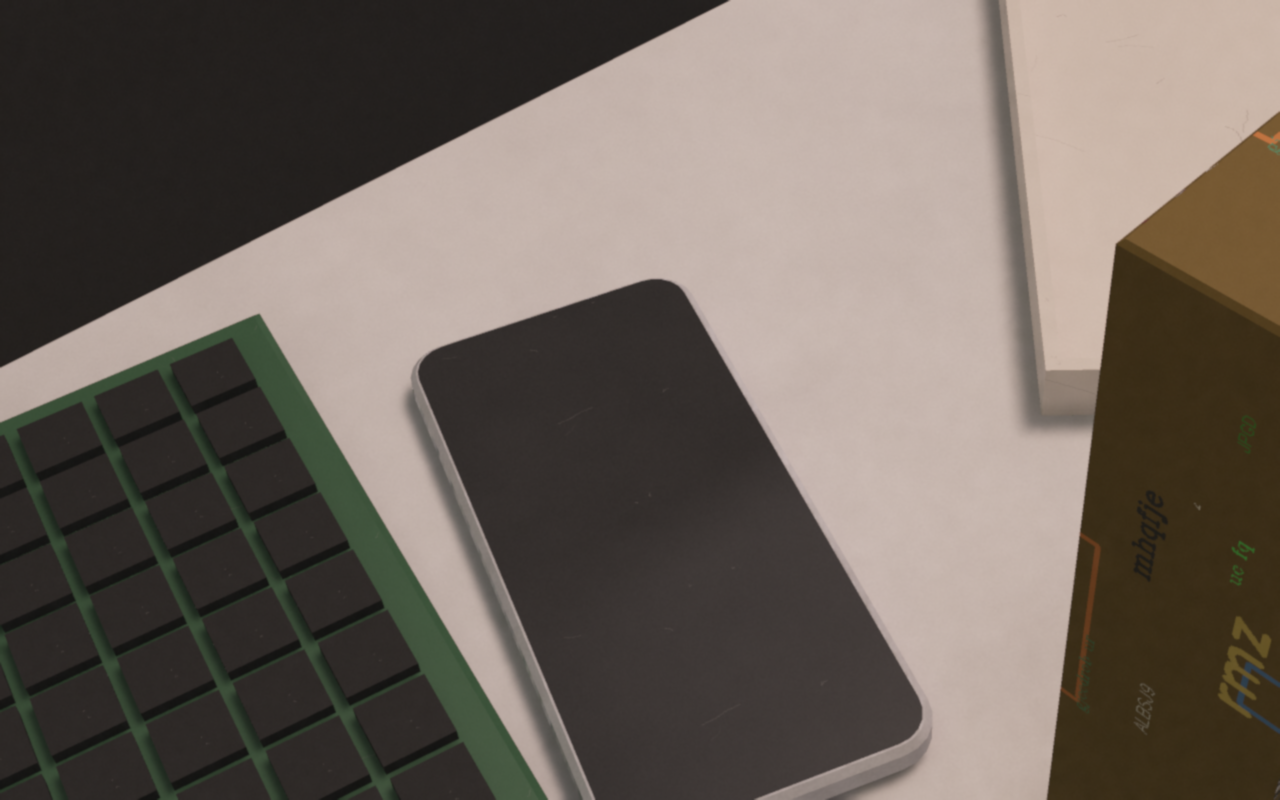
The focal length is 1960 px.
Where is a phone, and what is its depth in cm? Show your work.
Location: (664, 560)
Endpoints: (509, 624), (811, 500)
Size in the image = sqrt((811 - 509)**2 + (624 - 500)**2) = 326 px
Real size ~ 7.2 cm
Depth = focal length * real size / size in the image = 1960 * 7.2 / 326 = 43.3 cm
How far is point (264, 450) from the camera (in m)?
0.445
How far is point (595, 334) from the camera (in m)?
0.473
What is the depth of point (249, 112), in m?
0.666
